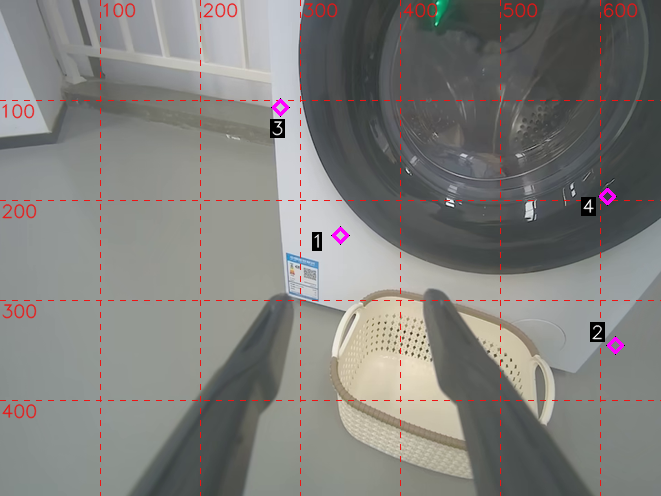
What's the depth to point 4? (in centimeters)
36.7 cm
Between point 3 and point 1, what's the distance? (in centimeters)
21.8 cm
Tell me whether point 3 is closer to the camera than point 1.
yes
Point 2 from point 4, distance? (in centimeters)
49.2 cm
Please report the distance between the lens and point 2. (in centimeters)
65.0 cm
